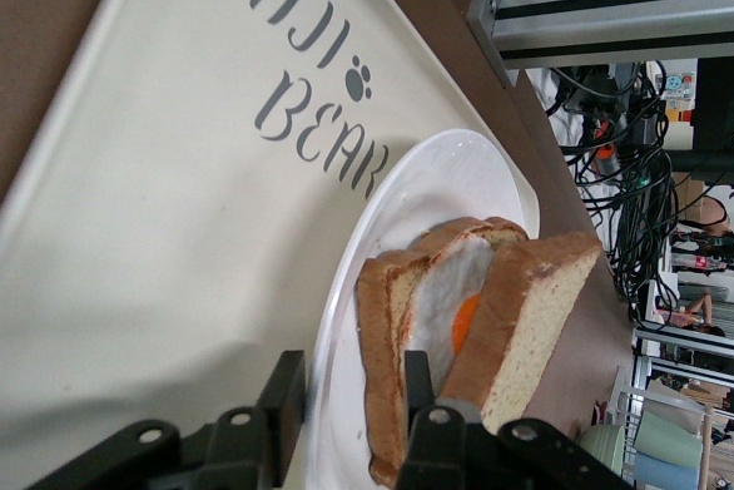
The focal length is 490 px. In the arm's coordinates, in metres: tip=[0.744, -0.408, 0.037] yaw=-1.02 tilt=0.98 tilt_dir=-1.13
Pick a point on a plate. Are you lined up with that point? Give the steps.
Plate: pixel (454, 176)
Going straight down, the gripper lands at: (274, 349)
Gap right in the image ≈ 0.104 m
Gap up in the image ≈ 0.055 m
Image right, in the arm's axes = (cos(yaw), sin(yaw)) = (cos(-1.02), sin(-1.02)) = (0.523, -0.852)
Image up, in the arm's axes = (-sin(yaw), cos(yaw)) = (0.852, 0.523)
Move = gap right × image right + gap up × image up = 0.104 × (0.523, -0.852) + 0.055 × (0.852, 0.523) = (0.101, -0.060) m
Target = tip + move = (0.744, -0.408) + (0.101, -0.060) = (0.845, -0.468) m
Distance to move = √(0.101² + (-0.060)²) = 0.117 m
Lined up (within 0.02 m)? 0.117 ≥ 0.02, so no
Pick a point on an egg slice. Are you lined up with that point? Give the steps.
Egg slice: pixel (444, 302)
Going straight down, the gripper lands at: (274, 349)
Gap right in the image ≈ 0.077 m
Gap up in the image ≈ -0.001 m
Image right, in the arm's axes = (cos(yaw), sin(yaw)) = (cos(-1.02), sin(-1.02)) = (0.523, -0.852)
Image up, in the arm's axes = (-sin(yaw), cos(yaw)) = (0.852, 0.523)
Move = gap right × image right + gap up × image up = 0.077 × (0.523, -0.852) + (-0.001) × (0.852, 0.523) = (0.039, -0.066) m
Target = tip + move = (0.744, -0.408) + (0.039, -0.066) = (0.783, -0.474) m
Distance to move = √(0.039² + (-0.066)²) = 0.077 m
Lined up (within 0.02 m)? 0.077 ≥ 0.02, so no
